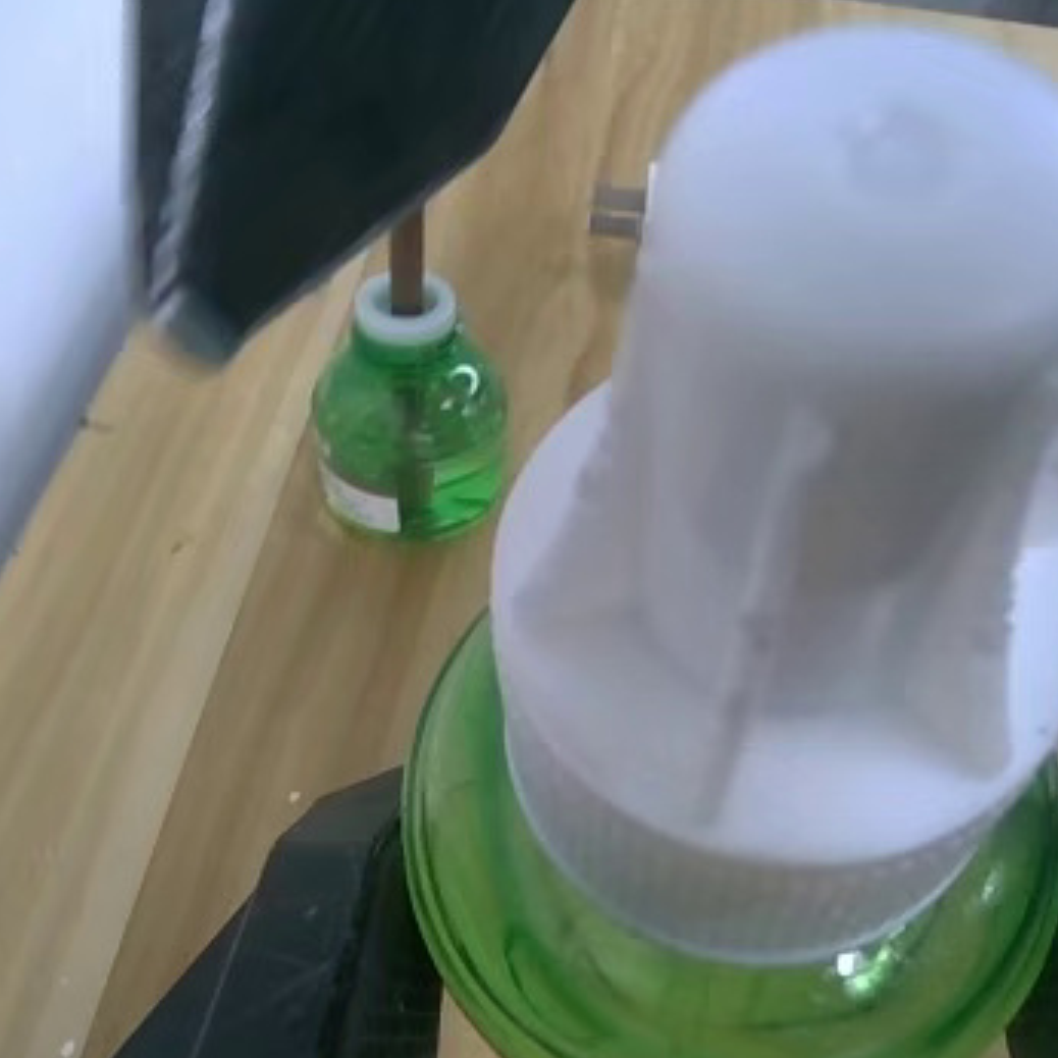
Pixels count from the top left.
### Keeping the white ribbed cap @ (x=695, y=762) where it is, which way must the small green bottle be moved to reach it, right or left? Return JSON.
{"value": "right"}

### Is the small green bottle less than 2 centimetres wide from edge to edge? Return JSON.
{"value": false}

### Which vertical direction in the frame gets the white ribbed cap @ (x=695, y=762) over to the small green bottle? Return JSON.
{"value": "up"}

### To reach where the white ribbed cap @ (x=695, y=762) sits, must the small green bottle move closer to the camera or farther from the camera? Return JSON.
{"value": "closer"}

